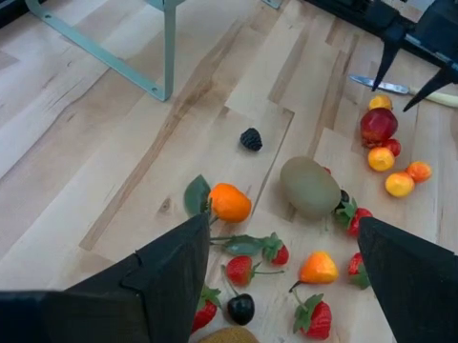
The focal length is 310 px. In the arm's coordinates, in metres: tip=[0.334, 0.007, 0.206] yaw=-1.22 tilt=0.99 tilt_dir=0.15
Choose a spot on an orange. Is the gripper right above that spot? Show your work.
Orange: pixel (230, 201)
Spot straight below the gripper: (207, 319)
Gap right in the picture ≈ 0.009 m
Gap up in the picture ≈ 0.097 m
Picture right, in the arm's axes = (cos(yaw), sin(yaw)) = (cos(-1.22), sin(-1.22)) = (0.344, -0.939)
Picture up, in the arm's axes = (-sin(yaw), cos(yaw)) = (0.939, 0.344)
Move = gap right × picture right + gap up × picture up = 0.009 × (0.344, -0.939) + 0.097 × (0.939, 0.344) = (0.094, 0.025) m
New position = tip + move = (0.334, 0.007) + (0.094, 0.025) = (0.428, 0.032) m
Distance to move = √(0.094² + 0.025²) = 0.097 m
Lined up (within 0.02 m)? 0.097 ≥ 0.02, so no
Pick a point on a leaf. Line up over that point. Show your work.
Leaf: pixel (198, 189)
Spot straight below the gripper: (207, 319)
Gap right in the picture ≈ -0.019 m
Gap up in the picture ≈ 0.125 m
Picture right, in the arm's axes = (cos(yaw), sin(yaw)) = (cos(-1.22), sin(-1.22)) = (0.344, -0.939)
Picture up, in the arm's axes = (-sin(yaw), cos(yaw)) = (0.939, 0.344)
Move = gap right × picture right + gap up × picture up = -0.019 × (0.344, -0.939) + 0.125 × (0.939, 0.344) = (0.111, 0.061) m
New position = tip + move = (0.334, 0.007) + (0.111, 0.061) = (0.445, 0.068) m
Distance to move = √(0.111² + 0.061²) = 0.127 m
Lined up to begin with (within 0.02 m)? 0.127 ≥ 0.02, so no
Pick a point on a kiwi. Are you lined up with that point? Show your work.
Kiwi: pixel (310, 189)
Spot straight below the gripper: (207, 319)
Gap right in the picture ≈ 0.090 m
Gap up in the picture ≈ 0.124 m
Picture right, in the arm's axes = (cos(yaw), sin(yaw)) = (cos(-1.22), sin(-1.22)) = (0.344, -0.939)
Picture up, in the arm's axes = (-sin(yaw), cos(yaw)) = (0.939, 0.344)
Move = gap right × picture right + gap up × picture up = 0.090 × (0.344, -0.939) + 0.124 × (0.939, 0.344) = (0.147, -0.042) m
New position = tip + move = (0.334, 0.007) + (0.147, -0.042) = (0.481, -0.035) m
Distance to move = √(0.147² + (-0.042)²) = 0.153 m
Lined up (within 0.02 m)? 0.153 ≥ 0.02, so no
